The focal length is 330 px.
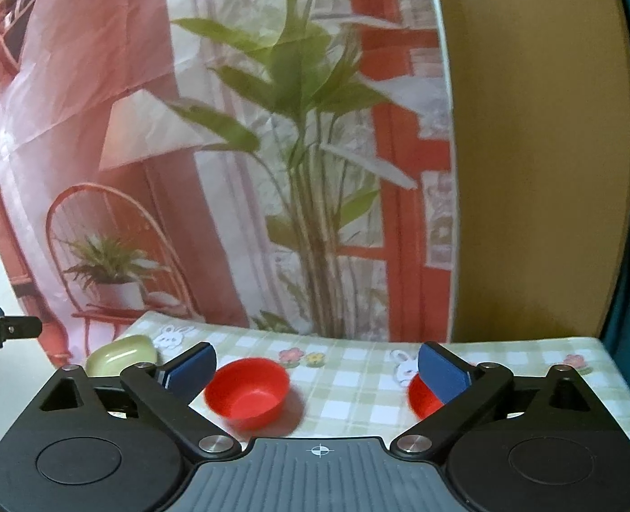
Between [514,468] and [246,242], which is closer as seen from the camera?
[514,468]

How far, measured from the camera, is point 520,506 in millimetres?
34

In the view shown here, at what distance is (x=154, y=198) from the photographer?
1.823ft

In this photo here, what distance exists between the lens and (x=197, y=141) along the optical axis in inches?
19.23

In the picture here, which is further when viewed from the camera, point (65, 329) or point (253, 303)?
point (65, 329)

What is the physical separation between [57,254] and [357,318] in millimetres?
742

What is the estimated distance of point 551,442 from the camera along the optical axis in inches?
1.86

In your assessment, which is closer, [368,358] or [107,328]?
[368,358]

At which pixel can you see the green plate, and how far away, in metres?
(121,354), 0.548 metres

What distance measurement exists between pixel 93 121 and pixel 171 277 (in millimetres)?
356

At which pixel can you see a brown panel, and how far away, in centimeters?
[534,153], 39.1 centimeters

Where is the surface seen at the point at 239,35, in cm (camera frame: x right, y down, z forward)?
(-10.7, -31.7, 40.3)

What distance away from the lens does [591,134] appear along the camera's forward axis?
0.338 meters

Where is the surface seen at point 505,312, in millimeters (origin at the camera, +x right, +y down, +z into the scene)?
(319, 91, 498)

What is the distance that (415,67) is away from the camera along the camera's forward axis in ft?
1.252

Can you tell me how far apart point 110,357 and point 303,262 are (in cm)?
40.9

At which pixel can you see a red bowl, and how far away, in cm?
(247, 392), 45.3 cm

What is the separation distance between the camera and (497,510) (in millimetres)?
35

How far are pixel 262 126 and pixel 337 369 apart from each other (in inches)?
14.84

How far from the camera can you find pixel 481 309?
0.506 m
